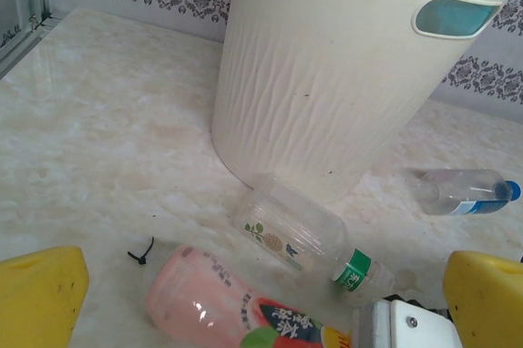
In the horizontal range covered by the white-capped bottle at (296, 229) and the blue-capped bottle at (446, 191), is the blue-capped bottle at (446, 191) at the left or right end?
right

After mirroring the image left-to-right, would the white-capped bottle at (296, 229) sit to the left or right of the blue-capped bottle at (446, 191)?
right

